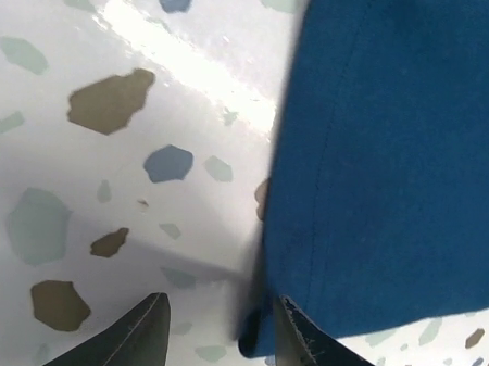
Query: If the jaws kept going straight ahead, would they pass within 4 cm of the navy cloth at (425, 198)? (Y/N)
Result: N
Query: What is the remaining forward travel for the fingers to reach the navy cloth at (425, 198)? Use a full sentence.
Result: The remaining forward travel before the fingers are even with the navy cloth at (425, 198) is 2.2 in.
